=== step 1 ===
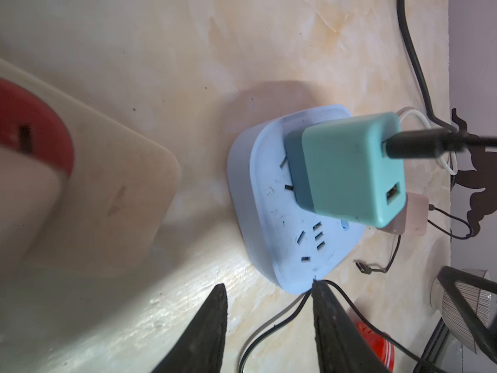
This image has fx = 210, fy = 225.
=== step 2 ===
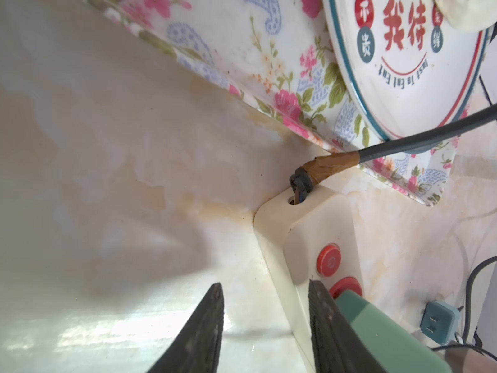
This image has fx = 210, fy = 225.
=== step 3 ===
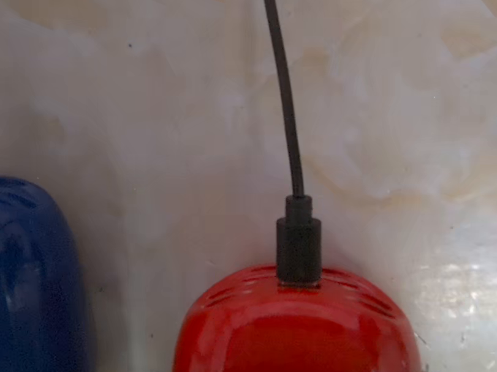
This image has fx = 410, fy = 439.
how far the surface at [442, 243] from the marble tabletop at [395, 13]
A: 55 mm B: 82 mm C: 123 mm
A
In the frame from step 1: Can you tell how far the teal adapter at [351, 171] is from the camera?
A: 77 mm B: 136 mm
A
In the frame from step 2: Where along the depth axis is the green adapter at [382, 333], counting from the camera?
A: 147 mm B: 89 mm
B
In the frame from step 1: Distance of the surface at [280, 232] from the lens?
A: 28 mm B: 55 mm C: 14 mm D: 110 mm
D
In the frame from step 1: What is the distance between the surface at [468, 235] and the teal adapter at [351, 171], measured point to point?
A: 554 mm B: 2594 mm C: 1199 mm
A
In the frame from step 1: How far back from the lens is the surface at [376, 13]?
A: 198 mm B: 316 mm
A
